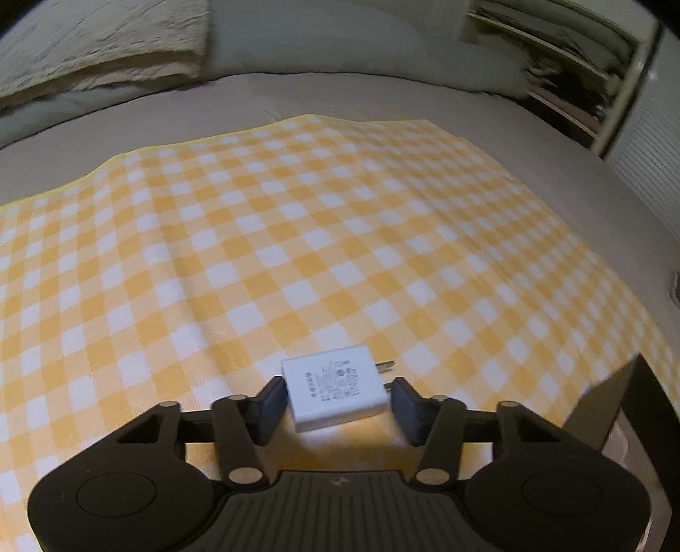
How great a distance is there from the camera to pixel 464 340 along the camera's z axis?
8.21 inches

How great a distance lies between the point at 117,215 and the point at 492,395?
0.323 metres

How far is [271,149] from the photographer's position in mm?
313

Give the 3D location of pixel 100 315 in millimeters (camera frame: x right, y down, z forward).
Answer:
(-158, 4, 167)

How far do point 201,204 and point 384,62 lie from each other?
76.6 cm

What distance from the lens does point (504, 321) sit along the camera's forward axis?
0.749ft

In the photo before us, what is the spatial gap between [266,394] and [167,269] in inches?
5.19

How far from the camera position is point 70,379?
0.451ft

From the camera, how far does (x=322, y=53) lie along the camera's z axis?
57.8 centimetres

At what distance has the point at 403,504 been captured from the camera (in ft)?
0.173

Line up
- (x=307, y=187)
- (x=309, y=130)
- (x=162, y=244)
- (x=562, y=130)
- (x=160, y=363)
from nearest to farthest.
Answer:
(x=160, y=363) < (x=162, y=244) < (x=307, y=187) < (x=309, y=130) < (x=562, y=130)

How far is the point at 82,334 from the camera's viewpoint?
15.6 centimetres

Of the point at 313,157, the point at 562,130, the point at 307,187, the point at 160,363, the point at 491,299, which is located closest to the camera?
the point at 160,363

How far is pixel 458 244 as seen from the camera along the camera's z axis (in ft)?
0.900

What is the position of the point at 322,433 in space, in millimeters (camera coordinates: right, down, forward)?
(-9, 64, 156)

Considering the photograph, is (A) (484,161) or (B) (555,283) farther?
(A) (484,161)

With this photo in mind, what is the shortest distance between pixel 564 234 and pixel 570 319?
0.182m

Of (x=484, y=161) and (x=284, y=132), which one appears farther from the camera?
(x=484, y=161)

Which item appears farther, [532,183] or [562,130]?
[562,130]

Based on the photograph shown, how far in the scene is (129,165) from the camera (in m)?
0.251

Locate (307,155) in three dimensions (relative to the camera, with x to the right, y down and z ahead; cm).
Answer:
(-3.5, -16.8, 31.5)

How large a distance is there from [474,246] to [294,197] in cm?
17.3

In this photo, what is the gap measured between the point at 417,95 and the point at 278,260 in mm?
680
